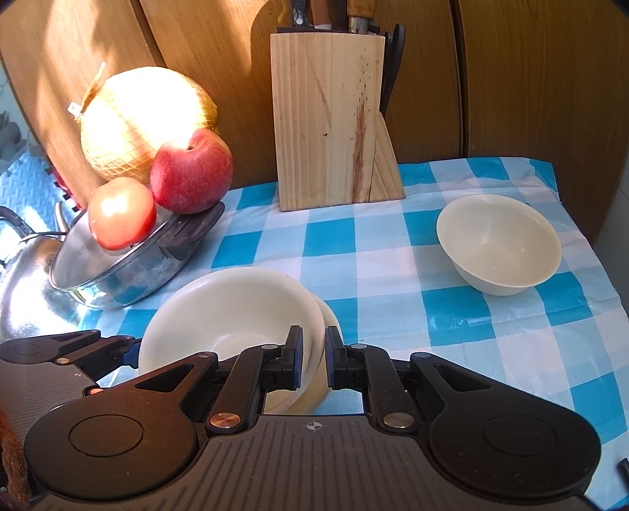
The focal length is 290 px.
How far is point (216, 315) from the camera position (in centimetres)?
18.3

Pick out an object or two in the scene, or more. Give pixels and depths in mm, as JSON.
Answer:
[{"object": "wooden knife block", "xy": [330, 118], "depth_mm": 279}, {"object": "smaller cream bowl", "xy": [499, 244], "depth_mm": 244}, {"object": "desk", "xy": [393, 252], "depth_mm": 284}]

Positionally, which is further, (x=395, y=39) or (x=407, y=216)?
(x=407, y=216)

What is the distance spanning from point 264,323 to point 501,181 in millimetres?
349

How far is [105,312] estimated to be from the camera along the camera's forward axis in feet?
1.060

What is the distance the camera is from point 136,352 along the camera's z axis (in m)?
0.151

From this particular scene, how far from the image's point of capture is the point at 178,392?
0.064 meters

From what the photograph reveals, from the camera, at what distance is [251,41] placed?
0.274 metres

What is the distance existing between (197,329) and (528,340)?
0.814 ft

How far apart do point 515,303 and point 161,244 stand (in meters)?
0.342

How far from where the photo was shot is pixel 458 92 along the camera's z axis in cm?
29.9

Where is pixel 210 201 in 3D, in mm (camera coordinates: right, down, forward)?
(-98, -62, 265)

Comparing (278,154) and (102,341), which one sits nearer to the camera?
(102,341)

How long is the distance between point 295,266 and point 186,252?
0.111m

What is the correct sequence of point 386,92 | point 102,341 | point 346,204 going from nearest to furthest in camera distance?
point 102,341 < point 386,92 < point 346,204

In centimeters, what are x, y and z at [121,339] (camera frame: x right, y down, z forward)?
(-12.0, 4.6, 15.2)

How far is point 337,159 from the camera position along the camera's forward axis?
31.4cm

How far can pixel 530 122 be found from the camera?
11.68 inches
